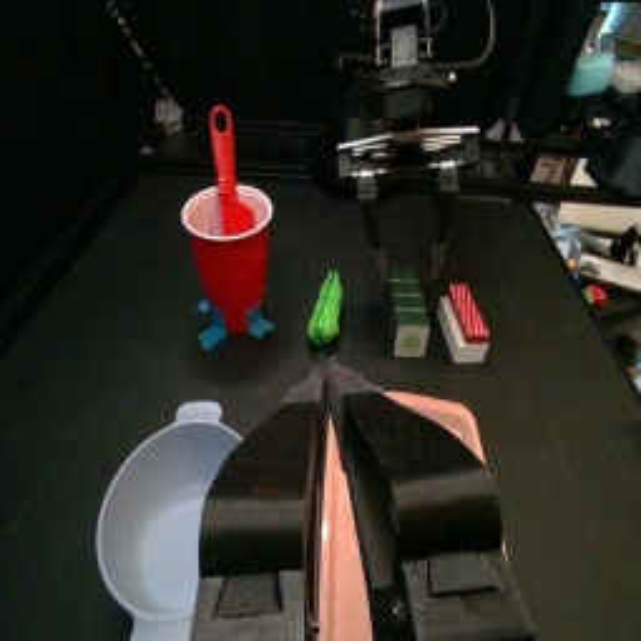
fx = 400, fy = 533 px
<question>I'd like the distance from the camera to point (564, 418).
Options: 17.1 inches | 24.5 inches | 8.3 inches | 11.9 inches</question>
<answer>17.1 inches</answer>
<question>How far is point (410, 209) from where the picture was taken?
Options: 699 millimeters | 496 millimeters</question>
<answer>699 millimeters</answer>
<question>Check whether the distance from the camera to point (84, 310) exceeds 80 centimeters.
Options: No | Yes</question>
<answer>No</answer>
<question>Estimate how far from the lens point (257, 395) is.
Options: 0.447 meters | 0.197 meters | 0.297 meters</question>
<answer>0.447 meters</answer>
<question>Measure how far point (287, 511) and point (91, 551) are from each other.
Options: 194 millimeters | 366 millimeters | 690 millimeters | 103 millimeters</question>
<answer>366 millimeters</answer>
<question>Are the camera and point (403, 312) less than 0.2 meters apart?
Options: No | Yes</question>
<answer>No</answer>
